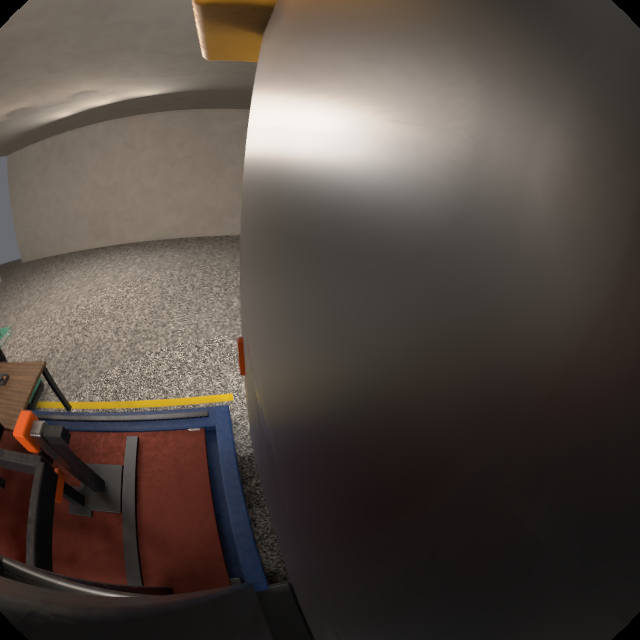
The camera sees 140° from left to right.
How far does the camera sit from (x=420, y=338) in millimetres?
98

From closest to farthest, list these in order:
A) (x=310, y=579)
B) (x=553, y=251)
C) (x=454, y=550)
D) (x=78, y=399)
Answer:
(x=553, y=251) < (x=454, y=550) < (x=310, y=579) < (x=78, y=399)

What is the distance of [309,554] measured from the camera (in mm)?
354

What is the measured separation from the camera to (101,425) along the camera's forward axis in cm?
170.6

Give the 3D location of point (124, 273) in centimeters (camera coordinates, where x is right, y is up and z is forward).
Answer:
(-424.7, 101.0, 450.3)

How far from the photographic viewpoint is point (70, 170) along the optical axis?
3.979 meters

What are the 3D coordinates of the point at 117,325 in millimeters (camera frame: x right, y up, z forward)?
(-3115, -85, 3175)

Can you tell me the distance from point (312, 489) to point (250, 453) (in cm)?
220.0

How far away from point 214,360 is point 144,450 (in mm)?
1480

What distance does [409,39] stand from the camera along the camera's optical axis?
0.211 ft

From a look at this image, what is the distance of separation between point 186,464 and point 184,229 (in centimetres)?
669.0

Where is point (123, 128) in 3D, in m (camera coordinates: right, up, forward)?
(-5.148, 5.017, 4.112)

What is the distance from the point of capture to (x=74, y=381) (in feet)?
7.135

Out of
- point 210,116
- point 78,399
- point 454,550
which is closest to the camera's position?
point 454,550

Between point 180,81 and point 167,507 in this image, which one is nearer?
point 167,507

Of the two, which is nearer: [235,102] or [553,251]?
[553,251]

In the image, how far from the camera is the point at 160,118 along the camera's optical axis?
14.470 feet

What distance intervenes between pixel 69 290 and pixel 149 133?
173.44 inches

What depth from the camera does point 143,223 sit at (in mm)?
5883

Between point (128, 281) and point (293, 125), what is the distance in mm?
5590

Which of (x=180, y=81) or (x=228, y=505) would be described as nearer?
(x=228, y=505)

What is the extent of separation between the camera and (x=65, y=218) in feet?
15.191

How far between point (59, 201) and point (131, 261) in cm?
373.7
